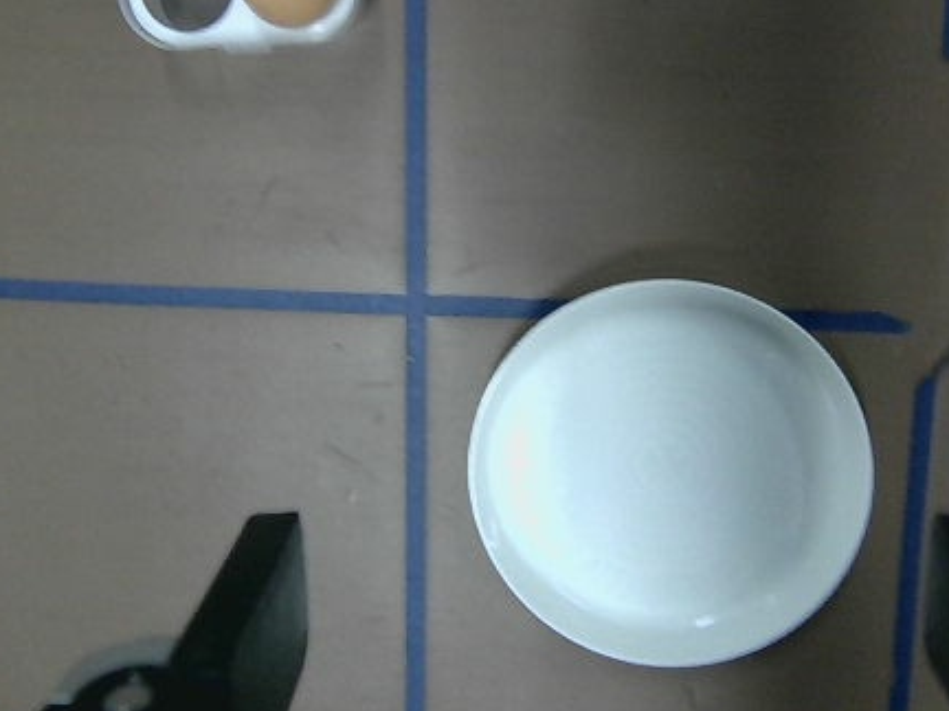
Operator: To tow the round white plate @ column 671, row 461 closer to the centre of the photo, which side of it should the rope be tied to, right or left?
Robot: left
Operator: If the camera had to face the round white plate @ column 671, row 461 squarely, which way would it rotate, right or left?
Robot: right
